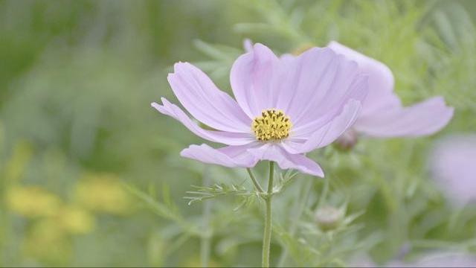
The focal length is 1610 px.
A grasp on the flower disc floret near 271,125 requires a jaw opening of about 0.5 inches.
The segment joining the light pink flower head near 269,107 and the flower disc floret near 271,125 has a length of 0.4 inches.
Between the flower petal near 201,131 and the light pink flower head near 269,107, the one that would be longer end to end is the light pink flower head.
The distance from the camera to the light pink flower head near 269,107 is 22.1 inches.
